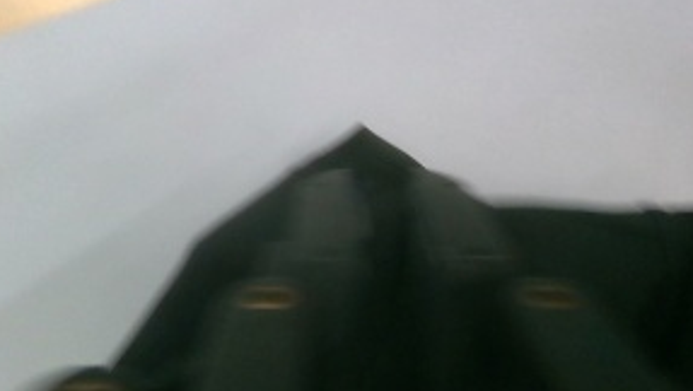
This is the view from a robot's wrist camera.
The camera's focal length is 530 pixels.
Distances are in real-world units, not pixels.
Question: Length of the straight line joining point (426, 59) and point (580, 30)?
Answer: around 9.2 cm

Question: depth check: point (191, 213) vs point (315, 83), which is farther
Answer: point (315, 83)

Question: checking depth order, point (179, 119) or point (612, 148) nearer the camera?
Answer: point (179, 119)

